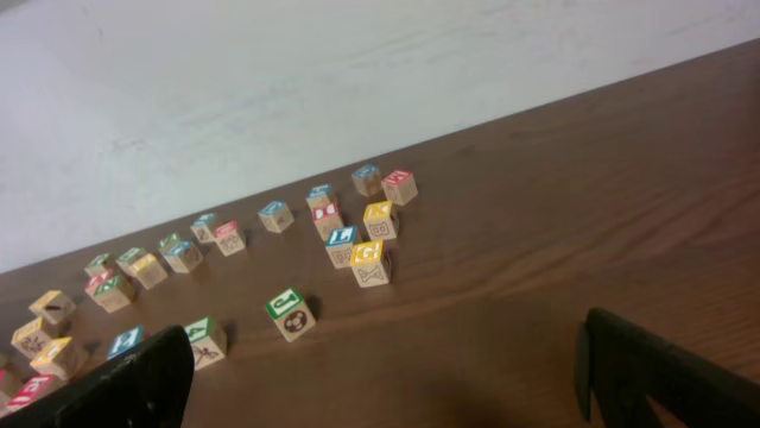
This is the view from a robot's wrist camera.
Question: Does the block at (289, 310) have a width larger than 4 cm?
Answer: no

